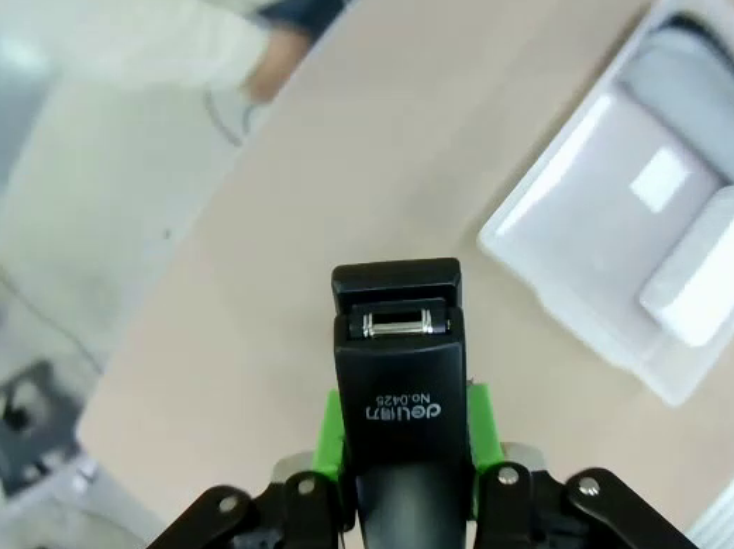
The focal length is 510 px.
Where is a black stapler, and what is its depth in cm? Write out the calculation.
Location: (400, 390)
Endpoints: (345, 431), (468, 422)
Size in the image = √((468 - 345)² + (431 - 422)²) = 123 px
Actual size ≈ 2.7 cm
Distance = focal length · actual size / size in the image = 510 · 2.7 / 123 = 11.2 cm
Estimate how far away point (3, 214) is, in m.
1.536
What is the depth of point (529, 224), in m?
0.418
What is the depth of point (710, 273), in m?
0.330
